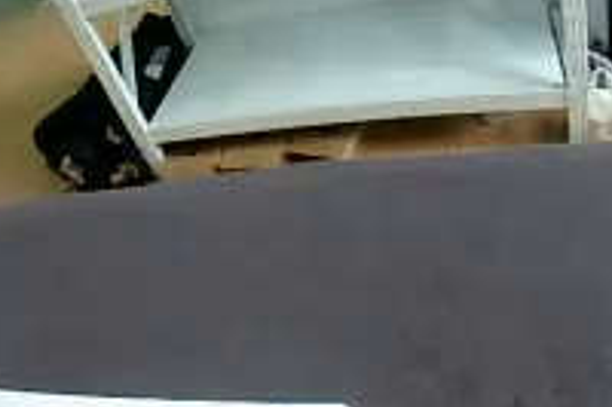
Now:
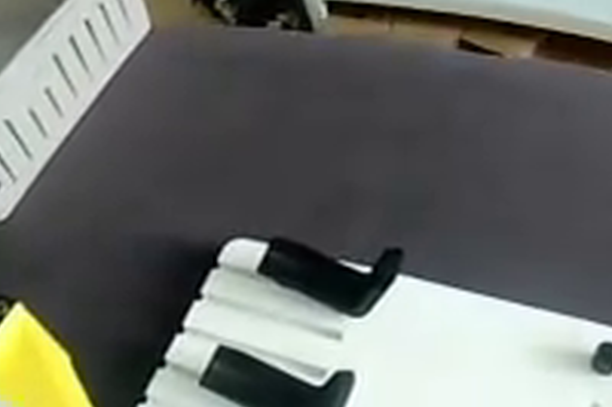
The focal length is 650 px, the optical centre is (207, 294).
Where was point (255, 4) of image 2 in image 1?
[97, 160]
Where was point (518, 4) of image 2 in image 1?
[333, 105]
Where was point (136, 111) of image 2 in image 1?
out of view
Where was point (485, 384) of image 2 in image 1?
out of view
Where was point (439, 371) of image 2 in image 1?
out of view
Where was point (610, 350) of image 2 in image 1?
out of view
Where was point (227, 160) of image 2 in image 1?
out of view
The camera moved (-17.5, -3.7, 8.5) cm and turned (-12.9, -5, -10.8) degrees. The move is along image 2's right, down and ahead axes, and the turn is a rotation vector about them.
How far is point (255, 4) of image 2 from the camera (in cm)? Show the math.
Same point in image 1: (97, 160)
Lens distortion: too large to triangulate
Depth ~ 160.1 cm
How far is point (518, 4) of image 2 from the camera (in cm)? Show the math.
Same point in image 1: (333, 105)
Lens distortion: too large to triangulate
Depth ~ 123.2 cm
